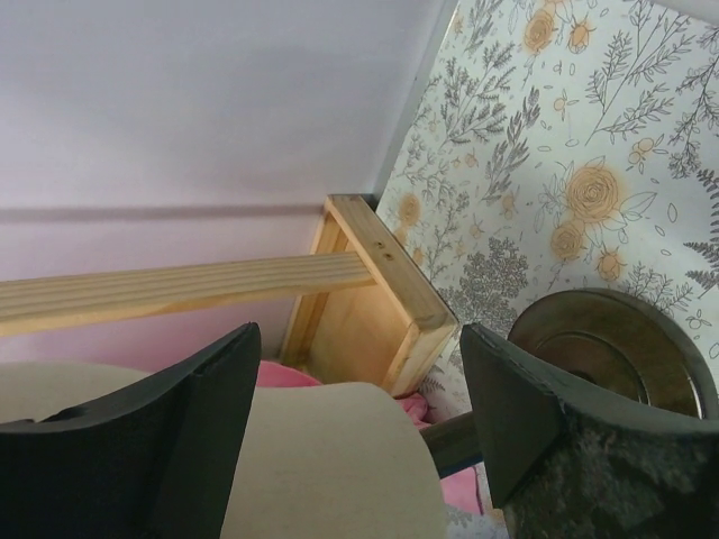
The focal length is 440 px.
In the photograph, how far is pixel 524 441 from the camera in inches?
3.64

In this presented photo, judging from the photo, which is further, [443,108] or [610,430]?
[443,108]

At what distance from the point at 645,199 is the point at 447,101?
0.722 feet

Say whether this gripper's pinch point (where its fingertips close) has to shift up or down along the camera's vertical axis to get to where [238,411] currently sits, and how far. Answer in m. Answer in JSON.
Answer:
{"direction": "down", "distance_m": 0.020}

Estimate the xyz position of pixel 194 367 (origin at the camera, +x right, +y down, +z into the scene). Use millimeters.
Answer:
(-39, 21, 101)

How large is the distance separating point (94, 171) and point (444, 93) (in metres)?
0.352

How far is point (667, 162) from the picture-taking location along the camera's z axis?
284 mm

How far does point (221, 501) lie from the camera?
0.360 ft

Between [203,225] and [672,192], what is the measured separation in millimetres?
455

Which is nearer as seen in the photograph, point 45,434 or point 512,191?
point 45,434

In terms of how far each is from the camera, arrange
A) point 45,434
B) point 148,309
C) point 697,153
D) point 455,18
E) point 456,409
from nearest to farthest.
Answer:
point 45,434, point 697,153, point 148,309, point 455,18, point 456,409

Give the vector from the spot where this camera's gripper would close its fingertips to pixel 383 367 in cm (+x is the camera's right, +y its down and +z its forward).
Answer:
(2.7, 10.3, 42.4)

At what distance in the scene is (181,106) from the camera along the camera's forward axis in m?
0.411

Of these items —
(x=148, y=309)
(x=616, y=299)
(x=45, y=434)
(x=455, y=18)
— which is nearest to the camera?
(x=45, y=434)

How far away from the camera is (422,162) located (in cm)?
48.4

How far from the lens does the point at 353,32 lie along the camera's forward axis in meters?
0.435

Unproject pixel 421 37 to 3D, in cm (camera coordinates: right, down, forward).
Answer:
(6.3, -25.5, 47.0)

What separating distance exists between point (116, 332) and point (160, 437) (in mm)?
571

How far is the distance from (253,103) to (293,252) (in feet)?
0.738

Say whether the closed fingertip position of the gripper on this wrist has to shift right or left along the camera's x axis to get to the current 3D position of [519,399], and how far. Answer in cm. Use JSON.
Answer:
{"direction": "right", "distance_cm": 3.5}

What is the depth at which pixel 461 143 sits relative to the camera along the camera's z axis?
0.434 m

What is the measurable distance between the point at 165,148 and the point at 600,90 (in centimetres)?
38.6

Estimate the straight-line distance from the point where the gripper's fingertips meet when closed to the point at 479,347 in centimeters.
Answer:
4.0

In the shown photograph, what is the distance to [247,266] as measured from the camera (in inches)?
17.69

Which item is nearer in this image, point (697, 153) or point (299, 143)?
point (697, 153)

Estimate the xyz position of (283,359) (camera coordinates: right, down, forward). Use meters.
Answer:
(-0.137, 0.147, 0.757)

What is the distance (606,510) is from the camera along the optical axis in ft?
0.210
